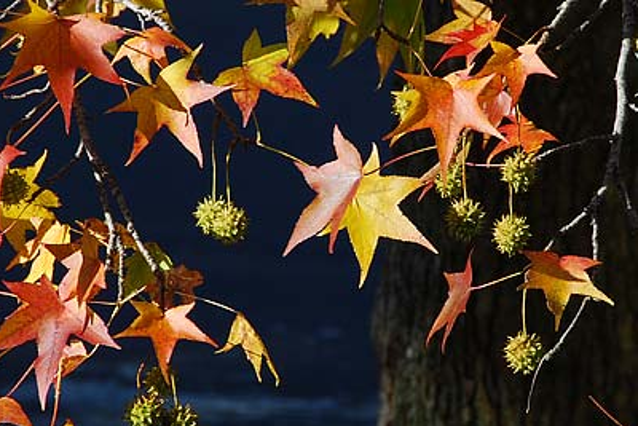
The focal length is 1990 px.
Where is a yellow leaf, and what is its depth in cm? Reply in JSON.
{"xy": [249, 347], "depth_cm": 125.9}
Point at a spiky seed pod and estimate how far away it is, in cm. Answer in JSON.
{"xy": [222, 219], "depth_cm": 128.7}
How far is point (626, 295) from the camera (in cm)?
185.4
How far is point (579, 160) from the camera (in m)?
1.845
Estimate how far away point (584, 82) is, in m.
1.829
